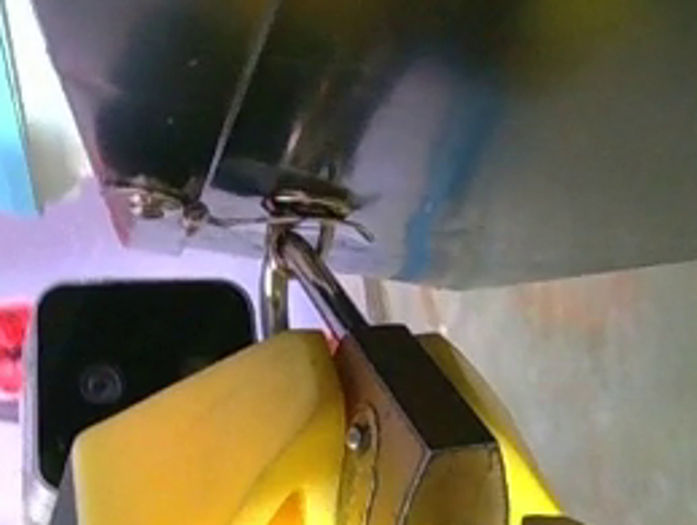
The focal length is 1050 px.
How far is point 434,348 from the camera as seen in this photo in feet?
0.396

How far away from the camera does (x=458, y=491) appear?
0.100 meters

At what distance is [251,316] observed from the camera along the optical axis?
21.5 cm

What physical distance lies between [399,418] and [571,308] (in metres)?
0.227

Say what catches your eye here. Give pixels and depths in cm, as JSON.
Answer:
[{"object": "padlock", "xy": [399, 434], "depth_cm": 10.2}]

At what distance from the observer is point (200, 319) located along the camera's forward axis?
0.211 metres

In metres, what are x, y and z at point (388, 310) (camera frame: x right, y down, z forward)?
(0.023, 0.025, 0.572)

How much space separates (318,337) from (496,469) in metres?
0.028

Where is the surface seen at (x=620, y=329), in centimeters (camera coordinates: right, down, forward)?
(7.5, 1.9, 28.6)

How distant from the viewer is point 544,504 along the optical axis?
0.119 m

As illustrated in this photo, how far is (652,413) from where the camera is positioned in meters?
0.272

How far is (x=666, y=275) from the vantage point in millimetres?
256

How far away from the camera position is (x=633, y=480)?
28.9 cm
